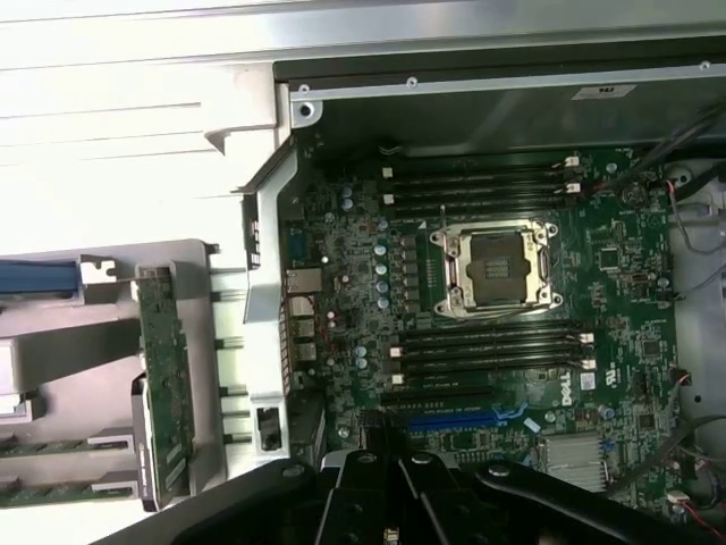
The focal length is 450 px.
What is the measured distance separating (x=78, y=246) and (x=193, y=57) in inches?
7.30

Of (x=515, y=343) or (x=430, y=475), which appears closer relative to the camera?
(x=430, y=475)

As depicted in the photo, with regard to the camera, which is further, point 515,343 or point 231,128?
point 515,343

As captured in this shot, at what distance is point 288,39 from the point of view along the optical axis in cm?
37.1

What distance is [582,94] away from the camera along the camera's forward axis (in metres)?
0.249

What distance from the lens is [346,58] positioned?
0.203 m

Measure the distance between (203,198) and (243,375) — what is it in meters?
0.151

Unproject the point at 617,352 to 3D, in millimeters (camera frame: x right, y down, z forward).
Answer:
(206, 60, 357)

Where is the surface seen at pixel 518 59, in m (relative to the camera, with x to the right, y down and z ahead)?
(0.073, -0.102, 0.206)

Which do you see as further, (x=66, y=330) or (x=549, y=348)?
(x=549, y=348)

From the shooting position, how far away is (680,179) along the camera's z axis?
1.210 feet

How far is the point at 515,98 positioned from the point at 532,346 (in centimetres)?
19.3

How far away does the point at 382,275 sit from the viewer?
35.3 centimetres

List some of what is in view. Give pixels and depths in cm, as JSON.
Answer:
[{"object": "expansion card", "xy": [165, 375], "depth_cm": 30.9}, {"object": "processor socket", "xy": [496, 265], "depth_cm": 35.3}, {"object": "ram", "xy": [35, 447], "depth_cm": 35.3}]

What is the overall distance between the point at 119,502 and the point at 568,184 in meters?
0.443

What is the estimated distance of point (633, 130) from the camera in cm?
32.5

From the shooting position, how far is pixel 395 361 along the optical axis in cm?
33.9

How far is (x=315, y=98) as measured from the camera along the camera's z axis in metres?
0.205
